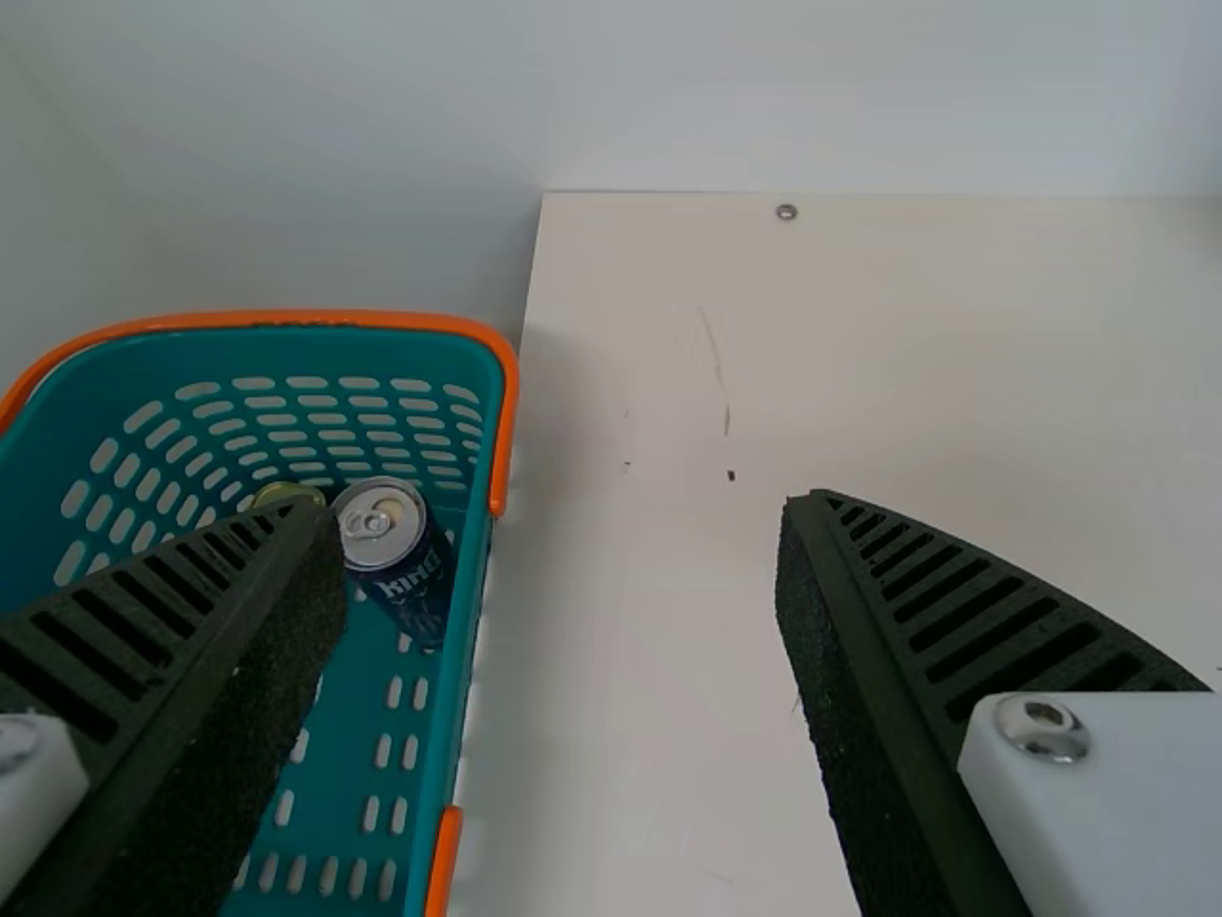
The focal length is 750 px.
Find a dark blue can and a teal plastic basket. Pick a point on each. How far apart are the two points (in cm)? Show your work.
Dark blue can: pixel (405, 562), depth: about 38.7 cm
Teal plastic basket: pixel (50, 514), depth: about 39.0 cm
Offset in the image plane: about 19.1 cm
Depth offset = 39.0 - 38.7 = 0.3 cm
Total distance = sqrt(offset in the image plane^2 + depth offset^2) = sqrt(19.1^2 + 0.3^2) = 19.1 cm
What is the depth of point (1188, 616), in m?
0.36
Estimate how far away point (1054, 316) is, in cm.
45.3
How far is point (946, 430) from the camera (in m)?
0.42
